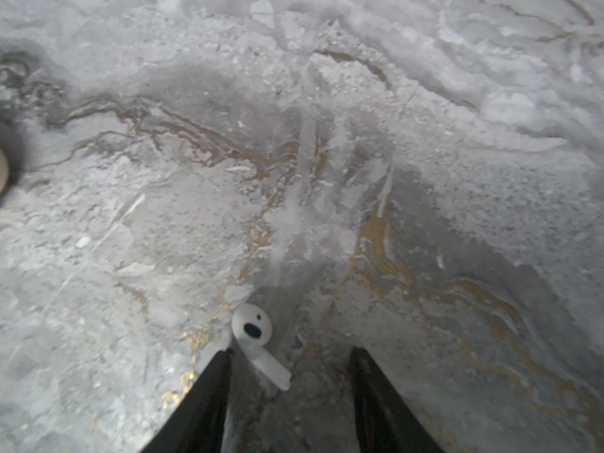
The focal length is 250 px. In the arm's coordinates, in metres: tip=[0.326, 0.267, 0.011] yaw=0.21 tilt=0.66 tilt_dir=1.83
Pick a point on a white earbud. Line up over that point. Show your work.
White earbud: pixel (251, 320)
Where the gripper would land: (287, 360)
Error right in the image ≈ -0.016 m
Error up in the image ≈ 0.014 m
Image right, in the arm's axes = (cos(yaw), sin(yaw)) = (cos(0.21), sin(0.21)) = (0.978, 0.208)
Image up, in the arm's axes = (-sin(yaw), cos(yaw)) = (-0.208, 0.978)
Move = error right * image right + error up * image up = -0.016 * (0.978, 0.208) + 0.014 * (-0.208, 0.978) = (-0.019, 0.010) m
Target = tip + move = (0.326, 0.267) + (-0.019, 0.010) = (0.307, 0.277) m
Distance to move = sqrt((-0.019)^2 + 0.010^2) = 0.021 m
Lined up before moving (within 0.02 m)? 0.021 >= 0.02, so no
